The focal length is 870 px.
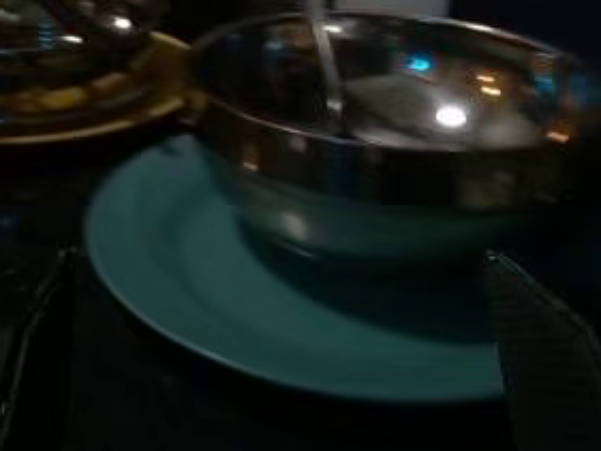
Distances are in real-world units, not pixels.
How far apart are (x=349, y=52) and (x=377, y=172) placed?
0.120 metres

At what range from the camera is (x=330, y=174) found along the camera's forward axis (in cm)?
28.9

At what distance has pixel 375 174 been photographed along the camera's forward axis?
11.24 inches

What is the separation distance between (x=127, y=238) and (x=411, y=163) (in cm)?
12.0

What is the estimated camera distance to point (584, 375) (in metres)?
0.089

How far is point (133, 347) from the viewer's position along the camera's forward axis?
0.982 feet

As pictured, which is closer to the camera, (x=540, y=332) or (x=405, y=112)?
(x=540, y=332)

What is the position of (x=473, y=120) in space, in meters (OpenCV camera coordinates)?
(0.070, -0.043, 0.361)

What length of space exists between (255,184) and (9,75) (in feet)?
0.588

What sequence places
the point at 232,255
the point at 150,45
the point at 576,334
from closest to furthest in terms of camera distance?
1. the point at 576,334
2. the point at 232,255
3. the point at 150,45

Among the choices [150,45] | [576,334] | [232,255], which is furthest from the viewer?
[150,45]

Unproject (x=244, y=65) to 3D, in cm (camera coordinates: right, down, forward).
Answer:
(-2.4, -7.0, 37.3)

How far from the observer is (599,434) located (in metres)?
0.086

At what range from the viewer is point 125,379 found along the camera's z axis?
0.285 m

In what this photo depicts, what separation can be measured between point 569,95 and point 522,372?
10.09 inches

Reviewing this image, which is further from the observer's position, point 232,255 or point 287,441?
point 232,255

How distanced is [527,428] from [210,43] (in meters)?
0.284

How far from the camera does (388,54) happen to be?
38.6 centimetres

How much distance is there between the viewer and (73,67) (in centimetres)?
43.2

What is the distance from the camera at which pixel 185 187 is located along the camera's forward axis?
1.270 ft

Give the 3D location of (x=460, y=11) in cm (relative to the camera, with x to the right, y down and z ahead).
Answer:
(8.9, -12.0, 49.1)

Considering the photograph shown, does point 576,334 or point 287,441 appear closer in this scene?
point 576,334

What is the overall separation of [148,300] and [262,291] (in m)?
0.048
